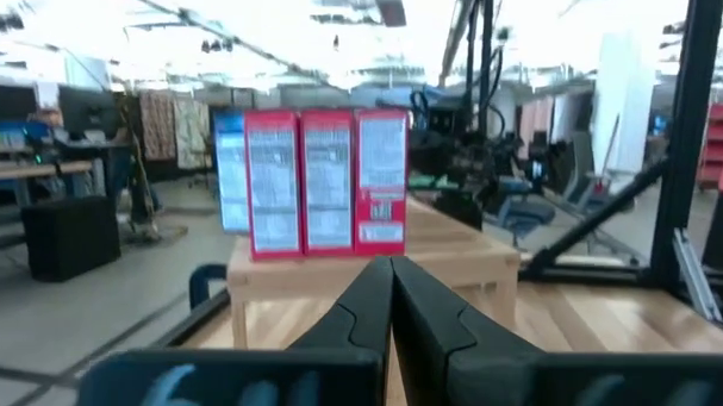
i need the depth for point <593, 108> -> Roughly 419 cm from the viewpoint.
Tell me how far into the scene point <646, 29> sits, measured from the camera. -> 409 cm or so.
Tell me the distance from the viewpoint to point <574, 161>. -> It's 334 cm away.
